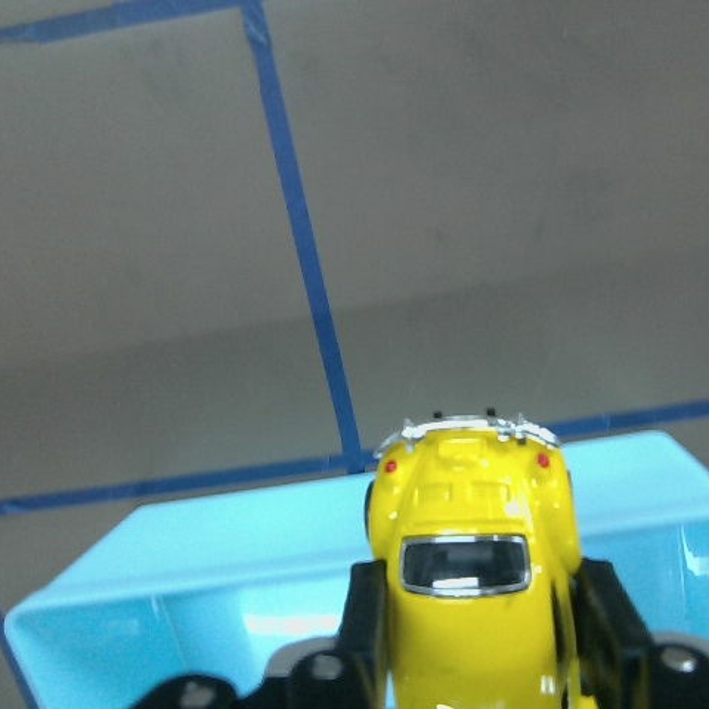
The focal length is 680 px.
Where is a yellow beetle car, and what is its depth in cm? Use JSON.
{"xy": [467, 505], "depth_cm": 14.7}
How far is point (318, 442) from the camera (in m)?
0.371
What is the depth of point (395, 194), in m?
0.332
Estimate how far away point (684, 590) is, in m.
0.355
